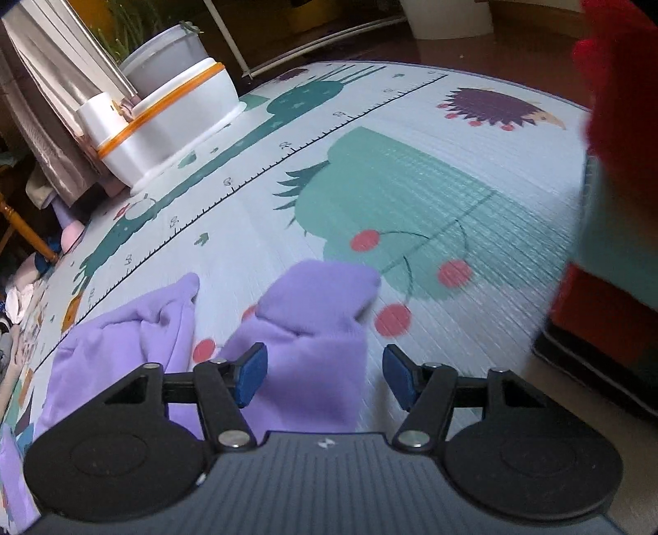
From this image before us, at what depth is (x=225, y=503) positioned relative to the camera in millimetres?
39

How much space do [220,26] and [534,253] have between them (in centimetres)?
113.1

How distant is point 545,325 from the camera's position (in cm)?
12.4

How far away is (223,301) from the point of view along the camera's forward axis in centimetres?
23.7

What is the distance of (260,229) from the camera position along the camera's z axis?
278mm

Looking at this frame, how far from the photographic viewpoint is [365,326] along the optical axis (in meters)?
0.17

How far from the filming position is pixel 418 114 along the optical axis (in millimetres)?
306

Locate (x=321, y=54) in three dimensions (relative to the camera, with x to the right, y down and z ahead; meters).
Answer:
(-0.008, -0.733, 0.805)

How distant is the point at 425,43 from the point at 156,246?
28.59 inches

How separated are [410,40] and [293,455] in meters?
0.91

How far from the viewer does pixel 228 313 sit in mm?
226

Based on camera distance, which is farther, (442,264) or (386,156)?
(386,156)

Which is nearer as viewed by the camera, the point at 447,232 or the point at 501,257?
the point at 501,257

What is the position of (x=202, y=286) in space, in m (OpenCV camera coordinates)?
(-0.110, 0.007, 0.263)

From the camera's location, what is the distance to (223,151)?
493 mm

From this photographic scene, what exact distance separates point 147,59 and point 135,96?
0.13 metres

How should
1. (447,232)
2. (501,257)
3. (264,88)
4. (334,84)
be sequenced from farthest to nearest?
(264,88) → (334,84) → (447,232) → (501,257)

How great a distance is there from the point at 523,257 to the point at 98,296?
0.51 metres

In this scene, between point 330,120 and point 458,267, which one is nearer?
point 458,267

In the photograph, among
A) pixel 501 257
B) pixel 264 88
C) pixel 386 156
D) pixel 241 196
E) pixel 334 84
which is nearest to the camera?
pixel 501 257

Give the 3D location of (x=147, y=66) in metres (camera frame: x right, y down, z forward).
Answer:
(-0.537, -0.648, 0.645)

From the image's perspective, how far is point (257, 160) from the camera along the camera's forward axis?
39.2cm

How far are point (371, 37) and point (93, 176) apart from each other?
38.95 inches
